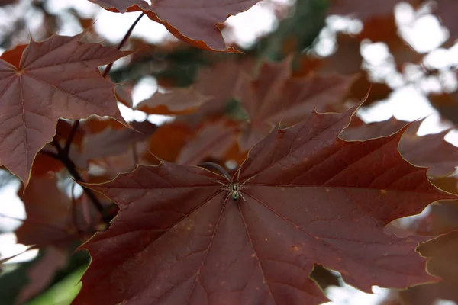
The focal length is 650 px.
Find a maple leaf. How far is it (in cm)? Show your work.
Position in the image: (283, 97)
Endpoints: (246, 111), (350, 76)
Apparent span = √((350 − 246)² + (111 − 76)²) = 110 px
Actual span ≈ 6.2 cm
Depth = focal length × actual span ÷ apparent span = 650 × 6.2 ÷ 110 = 36.6 cm
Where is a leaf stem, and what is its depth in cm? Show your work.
Position in the image: (123, 43)
Endpoints: (103, 76), (141, 13)
Apparent span = √((141 − 103)² + (76 − 13)²) = 74 px
Actual span ≈ 3.0 cm
Depth = focal length × actual span ÷ apparent span = 650 × 3.0 ÷ 74 = 26.4 cm
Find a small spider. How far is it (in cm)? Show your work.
Position in the image: (231, 184)
Endpoints: (204, 162), (246, 200)
Apparent span = √((246 − 204)² + (200 − 162)²) = 57 px
Actual span ≈ 2.1 cm
Depth = focal length × actual span ÷ apparent span = 650 × 2.1 ÷ 57 = 23.9 cm
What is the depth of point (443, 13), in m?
0.463
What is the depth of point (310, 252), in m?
0.227
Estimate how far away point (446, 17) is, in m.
0.460
